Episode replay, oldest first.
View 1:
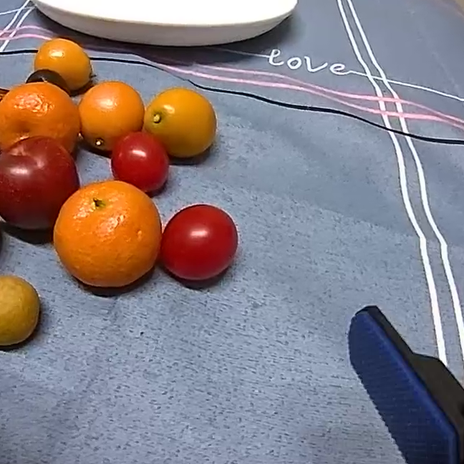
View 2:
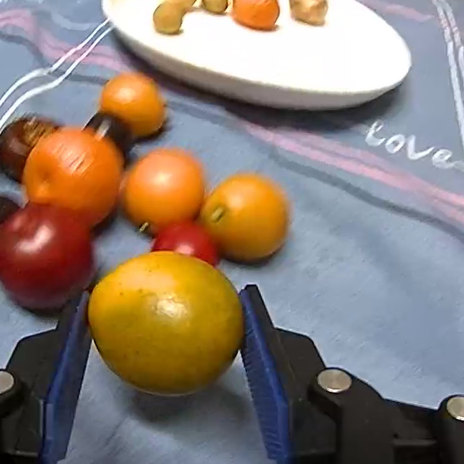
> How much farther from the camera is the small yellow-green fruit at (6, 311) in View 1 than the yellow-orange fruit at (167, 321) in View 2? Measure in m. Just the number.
0.046
